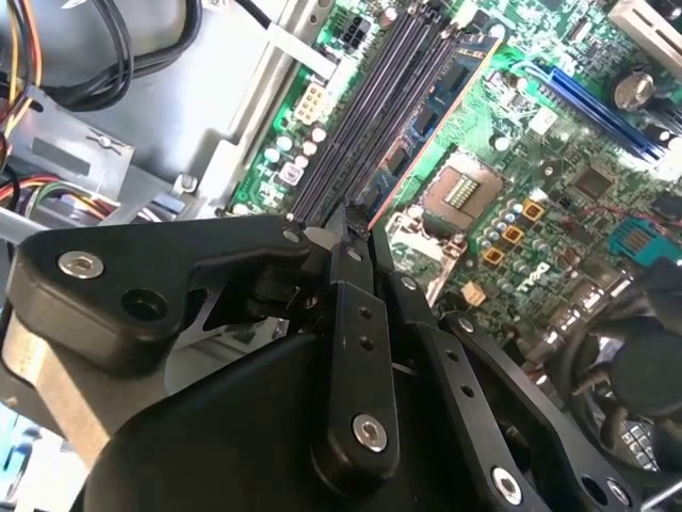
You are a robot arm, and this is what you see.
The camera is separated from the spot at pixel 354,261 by 5in.
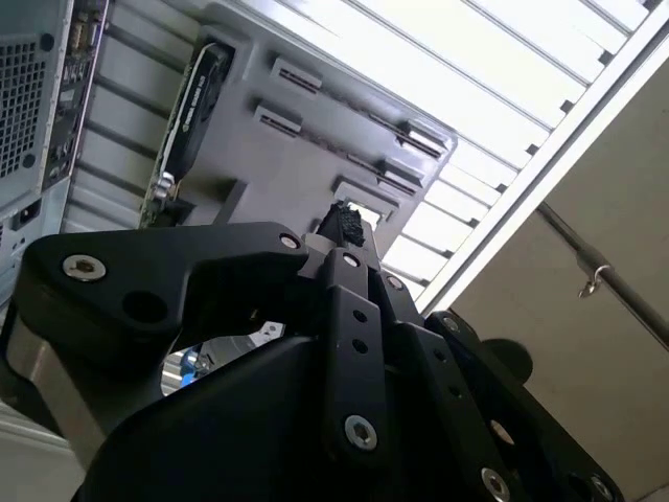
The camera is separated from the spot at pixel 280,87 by 12in.
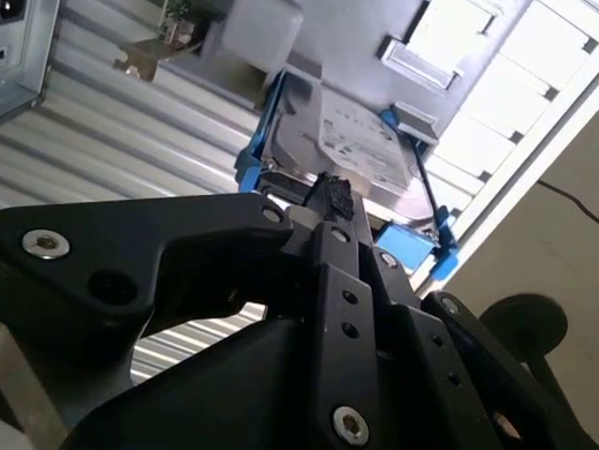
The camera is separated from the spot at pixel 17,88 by 13in.
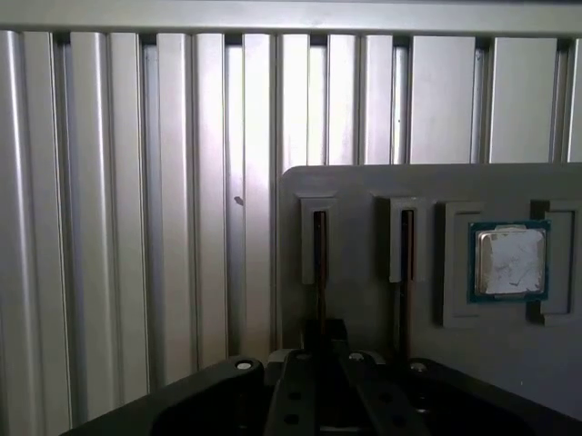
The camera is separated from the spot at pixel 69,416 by 7in.
